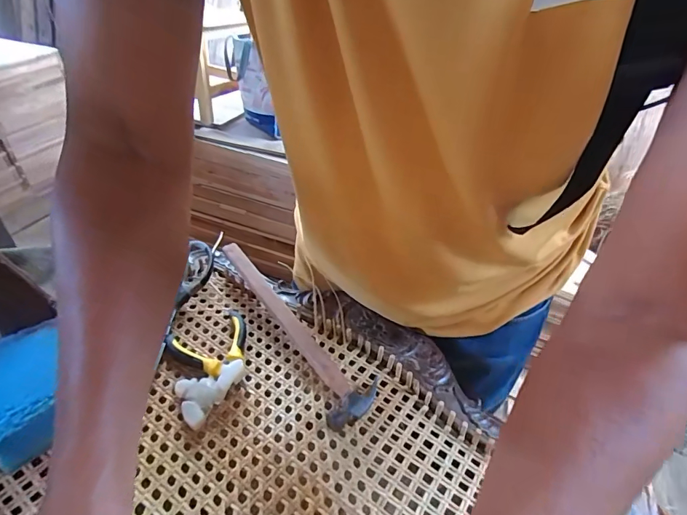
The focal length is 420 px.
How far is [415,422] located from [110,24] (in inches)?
15.30

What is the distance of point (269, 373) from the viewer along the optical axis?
0.43 meters

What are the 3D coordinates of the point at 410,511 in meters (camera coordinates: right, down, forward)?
(0.053, 0.204, 0.334)

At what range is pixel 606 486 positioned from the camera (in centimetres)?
20.2

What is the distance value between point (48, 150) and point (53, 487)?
217.3cm

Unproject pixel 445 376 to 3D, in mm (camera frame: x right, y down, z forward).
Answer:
(110, 128, 450)

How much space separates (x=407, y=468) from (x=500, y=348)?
0.20m

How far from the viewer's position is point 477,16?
7.24 inches

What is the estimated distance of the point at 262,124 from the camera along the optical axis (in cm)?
140.5

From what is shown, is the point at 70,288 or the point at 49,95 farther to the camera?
the point at 49,95

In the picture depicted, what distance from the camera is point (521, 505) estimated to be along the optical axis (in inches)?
7.85

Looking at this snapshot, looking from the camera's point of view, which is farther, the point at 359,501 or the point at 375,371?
the point at 375,371

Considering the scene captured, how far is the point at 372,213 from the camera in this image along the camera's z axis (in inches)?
12.23

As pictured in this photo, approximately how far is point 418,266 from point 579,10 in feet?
0.72

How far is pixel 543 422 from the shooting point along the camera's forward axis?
9.01 inches

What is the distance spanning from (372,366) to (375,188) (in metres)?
0.23

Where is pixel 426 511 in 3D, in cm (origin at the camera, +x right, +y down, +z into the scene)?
(6.6, 20.4, 33.5)

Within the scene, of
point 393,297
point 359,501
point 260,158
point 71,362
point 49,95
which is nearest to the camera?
point 71,362

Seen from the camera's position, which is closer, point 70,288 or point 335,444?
point 70,288

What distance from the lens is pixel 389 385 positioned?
43.1 cm

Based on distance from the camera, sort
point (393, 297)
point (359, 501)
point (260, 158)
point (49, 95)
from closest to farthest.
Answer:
point (359, 501) < point (393, 297) < point (260, 158) < point (49, 95)

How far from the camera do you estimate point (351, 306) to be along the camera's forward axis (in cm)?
51.7

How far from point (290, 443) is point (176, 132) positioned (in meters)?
0.27
